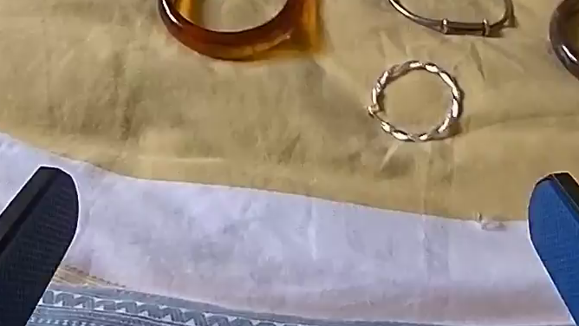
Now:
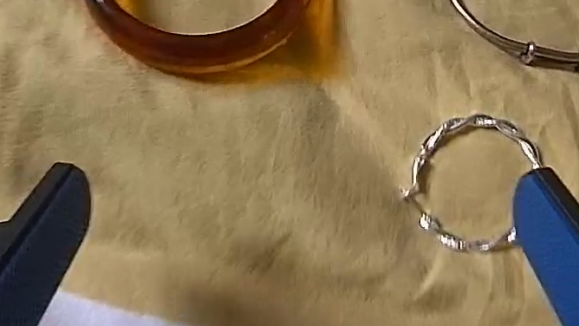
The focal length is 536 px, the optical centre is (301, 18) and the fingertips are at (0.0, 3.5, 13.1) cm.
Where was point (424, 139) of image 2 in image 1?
[378, 78]
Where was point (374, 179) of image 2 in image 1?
[350, 104]
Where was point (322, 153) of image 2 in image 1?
[316, 91]
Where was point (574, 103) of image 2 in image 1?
[479, 52]
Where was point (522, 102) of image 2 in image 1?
[440, 52]
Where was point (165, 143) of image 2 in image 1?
[221, 93]
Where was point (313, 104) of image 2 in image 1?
[308, 68]
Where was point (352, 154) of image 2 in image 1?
[335, 92]
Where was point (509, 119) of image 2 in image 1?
[431, 61]
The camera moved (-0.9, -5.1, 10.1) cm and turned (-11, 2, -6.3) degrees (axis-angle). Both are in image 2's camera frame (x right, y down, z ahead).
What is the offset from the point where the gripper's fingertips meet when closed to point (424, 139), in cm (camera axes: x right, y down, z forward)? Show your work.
Same point in image 1: (378, 78)
Lens distortion: small
Corrected for the turn = (378, 78) rotated by (11, -2, 6.3) degrees = (357, -18)
Disparity in y = -18 - 139 = -157 px
Pixels from centre = -18 - 18 = -36 px
Depth = (focal length * move down - pixels from centre * move ahead) / disparity = (536 * (-5.1) - (-36) * 10.1) / (-157) = (-2733.6 - (-363.6)) / (-157) = -2370 / (-157) = 15.1 cm
Right of the camera ~ 3.6 cm
Down from the camera ~ 3.5 cm
From the fingertips = (right, down, depth) - fingertips = (3.6, 3.5, 15.1) - (0.0, 3.5, 13.1) = (3.6, 0.0, 2.0) cm
Between the fingers? no
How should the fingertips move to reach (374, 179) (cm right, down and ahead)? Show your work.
Same point in image 1: (350, 104)
Lens distortion: small
Corrected for the turn = (350, 104) rotated by (11, -2, 6.3) degrees = (327, 4)
Disparity in y = 4 - 179 = -175 px
Pixels from centre = 4 - 18 = -14 px
Depth = (focal length * move down - pixels from centre * move ahead) / disparity = (536 * (-5.1) - (-14) * 10.1) / (-175) = (-2733.6 - (-141.4)) / (-175) = -2592.2 / (-175) = 14.8 cm
Right of the camera ~ 2.1 cm
Down from the camera ~ 4.6 cm
From the fingertips = (right, down, depth) - fingertips = (2.1, 4.6, 14.8) - (0.0, 3.5, 13.1) = (2.1, 1.1, 1.7) cm
Between the fingers? maybe
